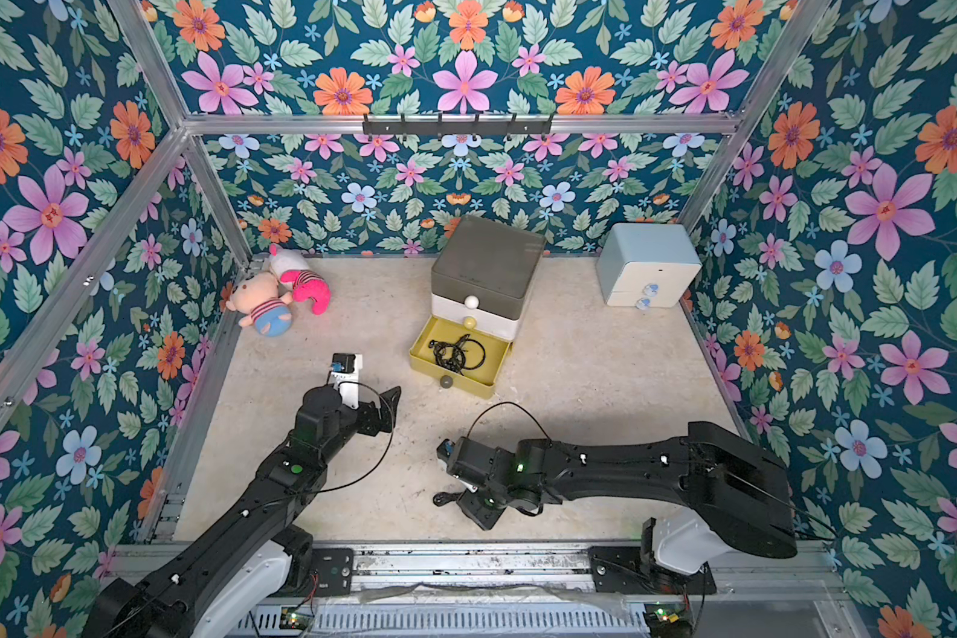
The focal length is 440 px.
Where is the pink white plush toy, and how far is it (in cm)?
(293, 270), 106.7 cm
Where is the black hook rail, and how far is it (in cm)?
(404, 128), 93.6 cm
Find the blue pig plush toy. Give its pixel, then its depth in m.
(256, 293), 1.053 m
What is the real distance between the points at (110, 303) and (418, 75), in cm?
71.4
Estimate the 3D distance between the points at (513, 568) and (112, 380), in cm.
77.8
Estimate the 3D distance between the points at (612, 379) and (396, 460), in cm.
50.6
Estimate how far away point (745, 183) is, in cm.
96.6
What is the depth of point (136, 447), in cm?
84.6
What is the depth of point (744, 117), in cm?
92.4
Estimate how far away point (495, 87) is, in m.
0.902
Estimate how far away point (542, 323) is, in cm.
109.3
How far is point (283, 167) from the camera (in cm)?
105.2
